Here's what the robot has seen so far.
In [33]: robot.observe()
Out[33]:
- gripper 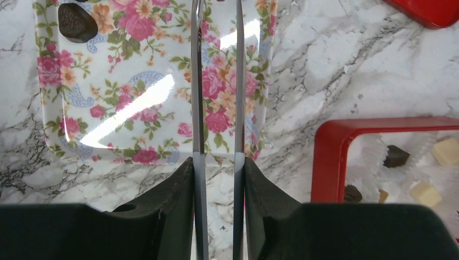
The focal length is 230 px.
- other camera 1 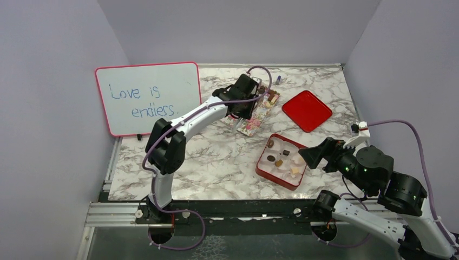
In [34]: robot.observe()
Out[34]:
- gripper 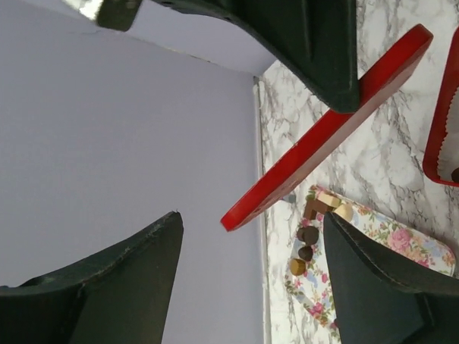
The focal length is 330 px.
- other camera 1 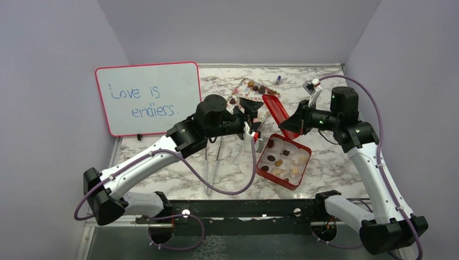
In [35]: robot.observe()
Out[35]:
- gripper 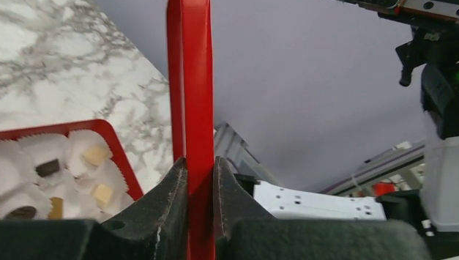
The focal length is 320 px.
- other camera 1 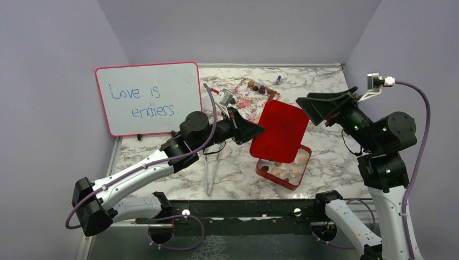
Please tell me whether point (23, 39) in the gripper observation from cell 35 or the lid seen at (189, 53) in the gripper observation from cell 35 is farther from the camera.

Point (23, 39) in the gripper observation from cell 35.

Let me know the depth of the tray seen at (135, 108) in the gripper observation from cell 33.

239 millimetres.

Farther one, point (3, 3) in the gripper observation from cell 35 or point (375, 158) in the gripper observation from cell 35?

Point (375, 158) in the gripper observation from cell 35.

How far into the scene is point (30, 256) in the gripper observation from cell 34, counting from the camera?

581 millimetres.

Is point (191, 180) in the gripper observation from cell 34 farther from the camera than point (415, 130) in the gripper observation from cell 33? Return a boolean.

True

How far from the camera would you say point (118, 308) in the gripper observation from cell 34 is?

87 millimetres.

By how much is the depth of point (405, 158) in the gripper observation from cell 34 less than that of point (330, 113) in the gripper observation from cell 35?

289 millimetres.

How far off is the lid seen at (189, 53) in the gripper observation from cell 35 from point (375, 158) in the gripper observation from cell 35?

734 millimetres.

